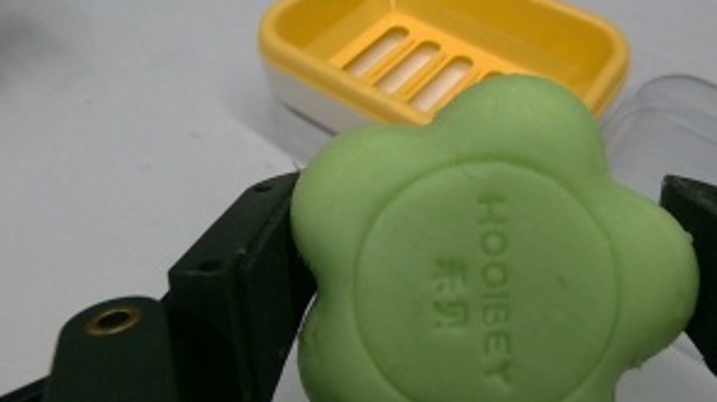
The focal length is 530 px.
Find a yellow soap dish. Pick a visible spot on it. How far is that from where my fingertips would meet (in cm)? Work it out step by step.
Where the fingertips would meet: at (480, 220), depth ≈ 11.2 cm
Yellow soap dish: at (406, 25), depth ≈ 24.7 cm
Ahead = object depth - fingertip depth = 24.7 - 11.2 = 13.5 cm
Right of the fingertips ≈ -2.4 cm
Down from the fingertips ≈ -8.3 cm
Distance = √(ahead² + right² + down²) = √(13.5² + (-2.4)² + (-8.3)²) = 16.0 cm
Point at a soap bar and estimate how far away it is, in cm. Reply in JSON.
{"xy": [506, 269], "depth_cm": 7.0}
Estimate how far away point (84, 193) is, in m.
0.197
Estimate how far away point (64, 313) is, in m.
0.169
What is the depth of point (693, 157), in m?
0.215
